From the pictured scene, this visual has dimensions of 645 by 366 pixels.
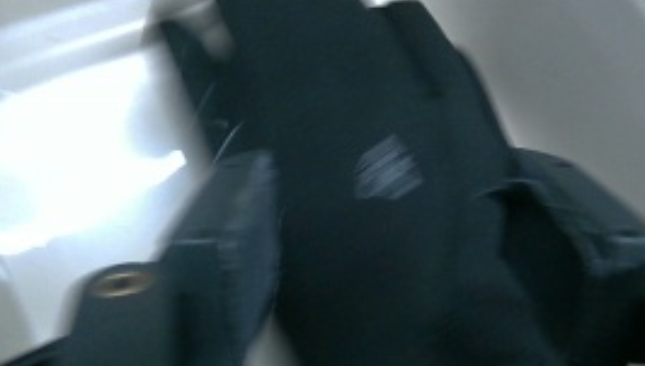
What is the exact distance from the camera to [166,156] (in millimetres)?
196

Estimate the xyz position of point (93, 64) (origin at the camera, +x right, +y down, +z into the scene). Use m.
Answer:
(-0.087, -0.045, 0.206)

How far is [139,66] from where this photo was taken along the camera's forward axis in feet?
0.682

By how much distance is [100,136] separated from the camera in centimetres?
19.6

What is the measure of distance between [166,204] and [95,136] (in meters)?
0.037

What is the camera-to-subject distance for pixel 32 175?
0.188 meters

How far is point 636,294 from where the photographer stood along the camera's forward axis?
7.2 cm

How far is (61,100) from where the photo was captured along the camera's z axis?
0.199 m

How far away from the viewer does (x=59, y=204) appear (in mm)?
186

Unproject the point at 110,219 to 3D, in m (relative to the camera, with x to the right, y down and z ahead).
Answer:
(-0.073, 0.013, 0.186)

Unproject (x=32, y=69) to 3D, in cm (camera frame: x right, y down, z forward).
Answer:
(-10.7, -4.2, 20.2)

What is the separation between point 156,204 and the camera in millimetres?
189

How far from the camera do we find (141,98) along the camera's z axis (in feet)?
0.667

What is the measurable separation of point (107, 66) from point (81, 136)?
0.100ft
